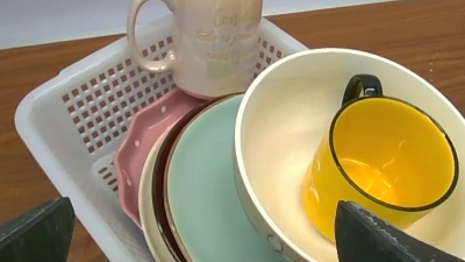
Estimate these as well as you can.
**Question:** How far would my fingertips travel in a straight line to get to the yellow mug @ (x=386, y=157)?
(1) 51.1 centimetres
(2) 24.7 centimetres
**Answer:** (2)

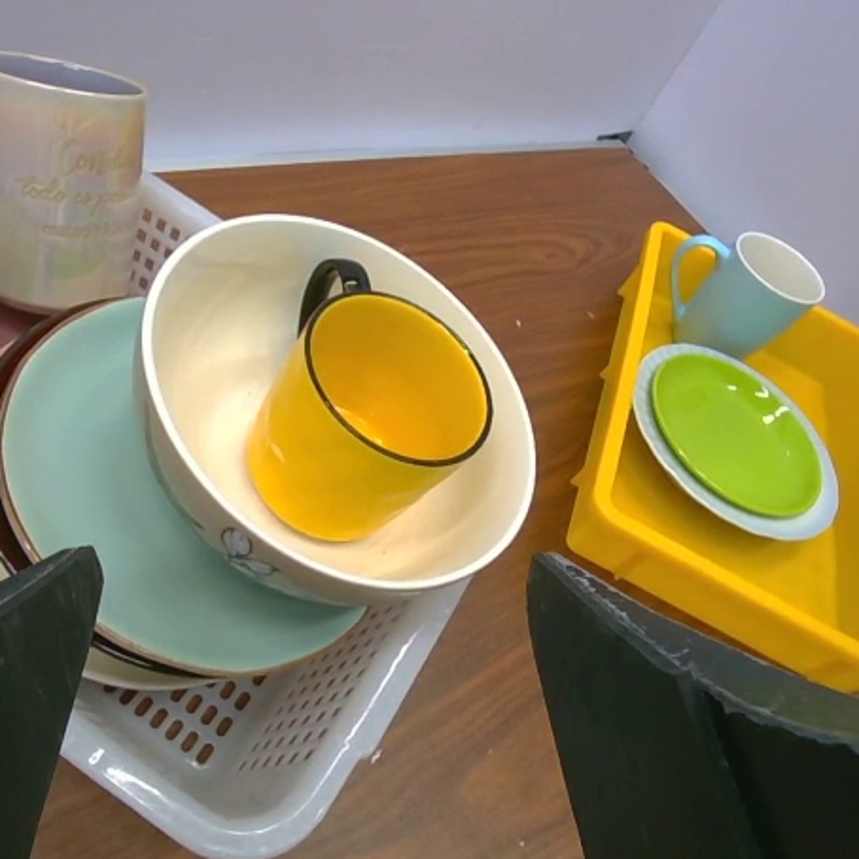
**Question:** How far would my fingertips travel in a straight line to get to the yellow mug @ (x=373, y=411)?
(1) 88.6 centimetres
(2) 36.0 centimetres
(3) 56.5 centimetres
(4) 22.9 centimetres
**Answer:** (4)

